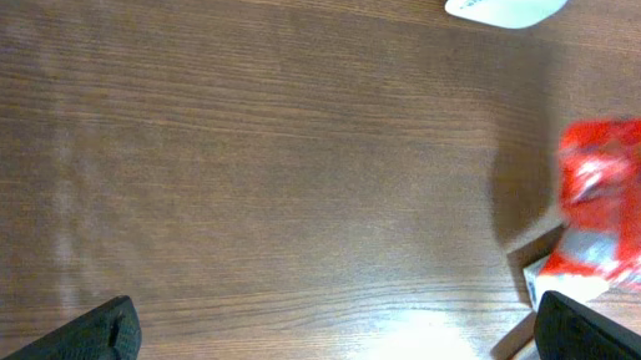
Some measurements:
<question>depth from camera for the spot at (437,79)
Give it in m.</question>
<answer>0.361 m</answer>
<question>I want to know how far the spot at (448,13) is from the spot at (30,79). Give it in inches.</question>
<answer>13.4 in</answer>
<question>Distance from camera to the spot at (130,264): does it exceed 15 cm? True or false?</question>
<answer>true</answer>
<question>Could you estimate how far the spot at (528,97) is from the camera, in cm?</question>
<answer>38.0 cm</answer>
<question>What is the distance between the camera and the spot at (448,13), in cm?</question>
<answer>35.5 cm</answer>
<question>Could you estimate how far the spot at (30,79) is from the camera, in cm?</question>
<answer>30.4 cm</answer>
